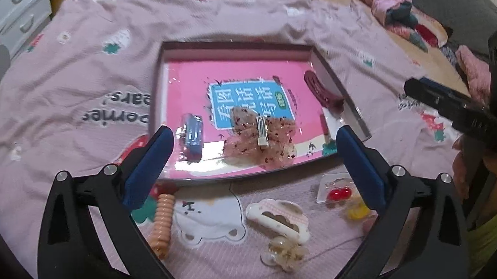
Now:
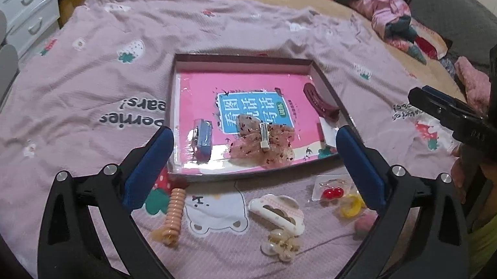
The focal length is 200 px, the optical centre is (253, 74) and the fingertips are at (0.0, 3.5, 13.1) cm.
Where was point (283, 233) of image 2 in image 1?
[285, 241]
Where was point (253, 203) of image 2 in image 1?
[251, 210]
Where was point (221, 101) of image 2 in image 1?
[213, 93]
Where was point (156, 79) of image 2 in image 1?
[141, 70]
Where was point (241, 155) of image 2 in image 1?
[236, 154]
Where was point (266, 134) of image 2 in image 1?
[264, 129]
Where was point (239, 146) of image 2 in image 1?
[234, 144]
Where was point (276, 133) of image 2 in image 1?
[275, 127]
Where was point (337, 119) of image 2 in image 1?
[342, 110]
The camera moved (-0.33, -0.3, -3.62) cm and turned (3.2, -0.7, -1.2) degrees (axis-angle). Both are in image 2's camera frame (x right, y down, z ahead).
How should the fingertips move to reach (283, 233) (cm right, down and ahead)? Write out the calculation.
Same point in image 1: (285, 241)
Lens distortion: too large to triangulate
Depth: about 17.6 cm
Right of the camera: about 3.5 cm
Down from the camera: about 18.6 cm
Offset = (right, down, depth) - fingertips = (3.5, 18.6, 17.6) - (0.0, 3.5, 13.1) = (3.5, 15.1, 4.5) cm
Between the fingers? no
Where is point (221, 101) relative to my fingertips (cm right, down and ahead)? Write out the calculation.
Same point in image 1: (213, 93)
Lens distortion: small
With the camera's turn undone = (213, 93) rotated by (-3.2, 0.7, 1.2) degrees = (215, 103)
Shift in x = 215 - 221 = -6 px, too small to triangulate
Depth: about 33.6 cm
Right of the camera: about -5.5 cm
Down from the camera: about 4.8 cm
Offset = (right, down, depth) - fingertips = (-5.5, 4.8, 33.6) - (0.0, 3.5, 13.1) = (-5.5, 1.3, 20.5) cm
Between the fingers? no
